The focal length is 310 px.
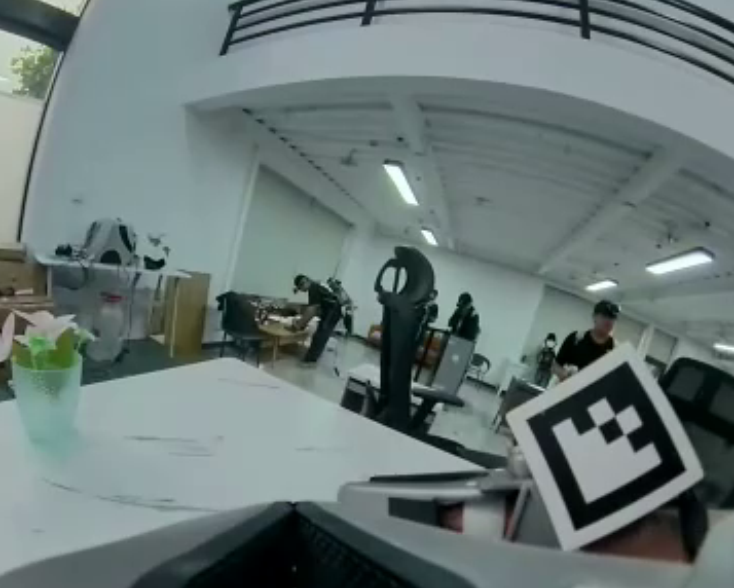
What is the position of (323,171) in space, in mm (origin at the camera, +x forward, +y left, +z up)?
(4575, 584, 1844)

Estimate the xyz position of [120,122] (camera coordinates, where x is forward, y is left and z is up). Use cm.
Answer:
(192.9, 190.8, 153.9)

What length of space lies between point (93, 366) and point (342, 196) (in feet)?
14.224

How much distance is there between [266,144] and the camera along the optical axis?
349.5 centimetres

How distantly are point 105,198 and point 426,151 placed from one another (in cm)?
284.3

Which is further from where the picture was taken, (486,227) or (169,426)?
(486,227)

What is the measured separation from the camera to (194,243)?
2.912 metres

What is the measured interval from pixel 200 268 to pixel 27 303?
6.386 feet

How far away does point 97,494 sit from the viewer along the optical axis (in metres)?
0.180

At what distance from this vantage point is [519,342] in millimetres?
5247

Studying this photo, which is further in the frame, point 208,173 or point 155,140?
point 208,173

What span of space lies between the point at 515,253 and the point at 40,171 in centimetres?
584.4

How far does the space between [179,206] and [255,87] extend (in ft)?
4.386

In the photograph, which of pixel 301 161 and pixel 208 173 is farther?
pixel 301 161

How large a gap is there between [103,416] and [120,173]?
2719mm

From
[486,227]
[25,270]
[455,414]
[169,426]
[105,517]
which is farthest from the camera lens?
[486,227]

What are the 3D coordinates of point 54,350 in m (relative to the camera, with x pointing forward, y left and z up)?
(0.195, 0.291, -0.044)

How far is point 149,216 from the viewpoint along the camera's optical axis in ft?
7.804

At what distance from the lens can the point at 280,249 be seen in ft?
14.266

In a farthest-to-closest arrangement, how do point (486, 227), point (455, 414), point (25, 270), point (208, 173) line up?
point (486, 227), point (455, 414), point (208, 173), point (25, 270)

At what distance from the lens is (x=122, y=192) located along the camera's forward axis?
209.5cm

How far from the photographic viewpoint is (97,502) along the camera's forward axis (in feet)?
0.562

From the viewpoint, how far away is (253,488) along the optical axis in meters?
0.295
